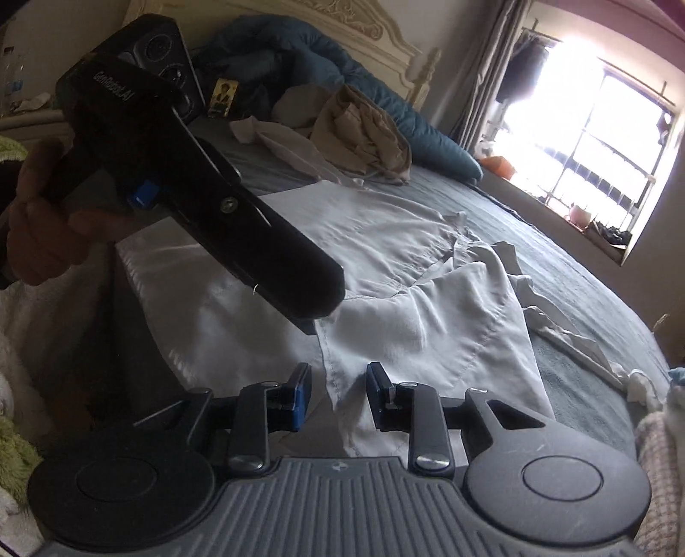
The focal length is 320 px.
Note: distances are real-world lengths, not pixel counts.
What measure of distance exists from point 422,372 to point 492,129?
3.00m

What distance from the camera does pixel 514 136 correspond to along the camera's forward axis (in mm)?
2411

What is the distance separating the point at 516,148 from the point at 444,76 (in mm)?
1045

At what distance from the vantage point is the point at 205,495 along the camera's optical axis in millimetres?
44

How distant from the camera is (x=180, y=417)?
0.251 ft

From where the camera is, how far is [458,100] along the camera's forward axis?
197.5cm

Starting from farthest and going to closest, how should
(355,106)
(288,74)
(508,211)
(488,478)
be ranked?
(508,211) → (288,74) → (355,106) → (488,478)

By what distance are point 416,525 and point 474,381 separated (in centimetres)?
21.8

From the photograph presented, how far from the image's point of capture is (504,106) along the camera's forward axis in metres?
2.21

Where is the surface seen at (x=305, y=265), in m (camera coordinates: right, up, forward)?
(-0.010, 0.009, 0.096)

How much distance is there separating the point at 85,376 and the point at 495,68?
2743 millimetres

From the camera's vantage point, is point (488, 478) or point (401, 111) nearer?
point (488, 478)

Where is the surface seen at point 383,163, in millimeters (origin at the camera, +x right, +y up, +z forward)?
(111, 341, 776)

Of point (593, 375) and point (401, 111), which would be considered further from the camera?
point (401, 111)

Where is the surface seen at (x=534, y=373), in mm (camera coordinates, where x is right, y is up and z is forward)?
(185, -75, 259)

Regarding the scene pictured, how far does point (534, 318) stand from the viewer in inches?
14.89

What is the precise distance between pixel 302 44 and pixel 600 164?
263.0 cm

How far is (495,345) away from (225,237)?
267 mm

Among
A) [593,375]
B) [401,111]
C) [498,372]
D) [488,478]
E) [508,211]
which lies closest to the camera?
[488,478]

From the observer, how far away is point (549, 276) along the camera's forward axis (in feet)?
2.22

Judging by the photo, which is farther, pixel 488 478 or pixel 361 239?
pixel 361 239

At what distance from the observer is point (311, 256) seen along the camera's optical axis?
0.10 meters

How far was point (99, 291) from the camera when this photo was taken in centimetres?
18.8
